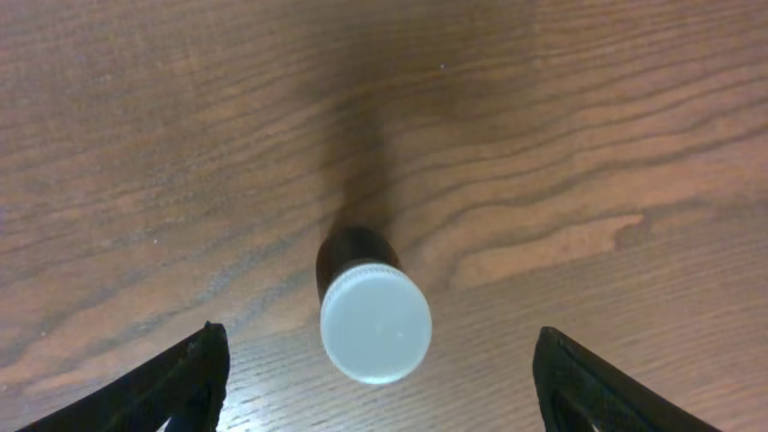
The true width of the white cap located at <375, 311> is 2.9 centimeters.
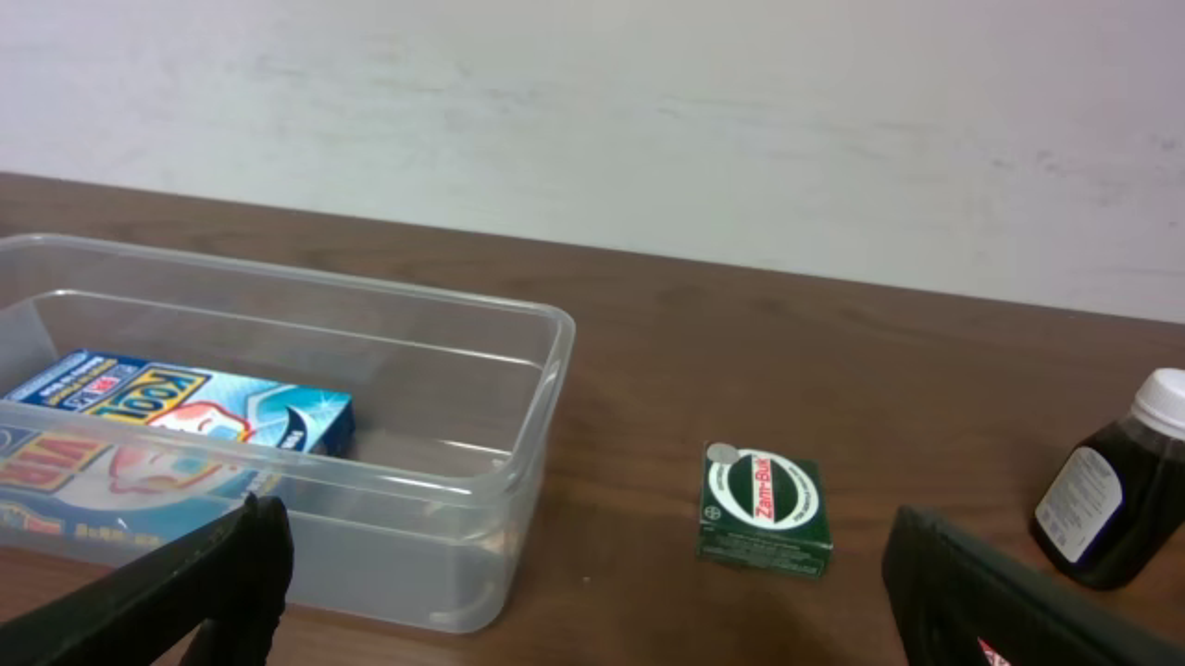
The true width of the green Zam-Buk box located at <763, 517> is 5.9 centimeters.
